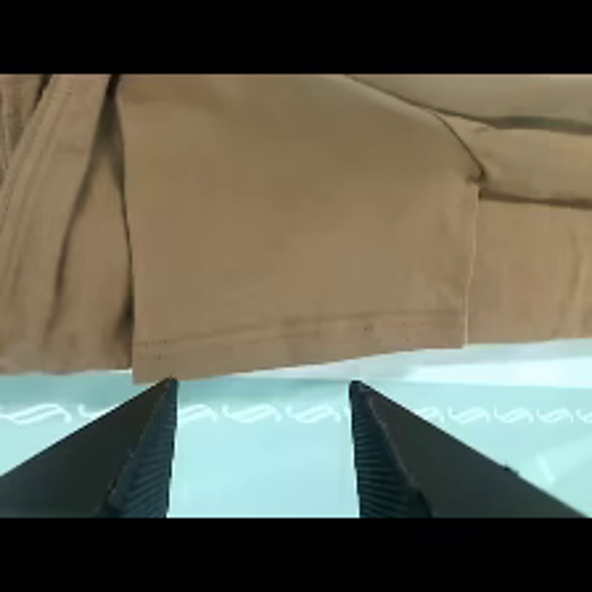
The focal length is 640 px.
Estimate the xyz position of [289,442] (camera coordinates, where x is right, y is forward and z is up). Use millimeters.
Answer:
(7, 328, -71)

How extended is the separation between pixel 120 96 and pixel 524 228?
24.1cm

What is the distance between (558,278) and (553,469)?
0.122 m

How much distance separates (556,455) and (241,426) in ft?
0.708

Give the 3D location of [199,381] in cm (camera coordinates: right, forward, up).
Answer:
(-3.7, 30.8, -3.7)

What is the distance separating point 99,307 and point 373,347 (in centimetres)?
14.0

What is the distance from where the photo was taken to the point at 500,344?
0.382 metres

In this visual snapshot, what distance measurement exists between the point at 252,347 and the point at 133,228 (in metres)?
0.077

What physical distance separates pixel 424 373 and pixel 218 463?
128 mm

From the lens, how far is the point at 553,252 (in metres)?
0.381

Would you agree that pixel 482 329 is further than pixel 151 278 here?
Yes

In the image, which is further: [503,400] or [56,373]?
[503,400]

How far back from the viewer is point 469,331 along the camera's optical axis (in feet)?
1.169

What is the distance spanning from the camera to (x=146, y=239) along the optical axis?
278mm

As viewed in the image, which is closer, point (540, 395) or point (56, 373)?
point (56, 373)

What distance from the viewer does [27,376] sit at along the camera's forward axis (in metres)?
0.278

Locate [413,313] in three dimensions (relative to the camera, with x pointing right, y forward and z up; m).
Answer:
(0.073, 0.337, -0.004)

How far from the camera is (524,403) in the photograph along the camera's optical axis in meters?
0.391

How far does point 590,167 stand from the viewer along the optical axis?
376mm

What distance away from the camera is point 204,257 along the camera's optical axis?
0.288 metres

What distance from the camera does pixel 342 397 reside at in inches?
13.37
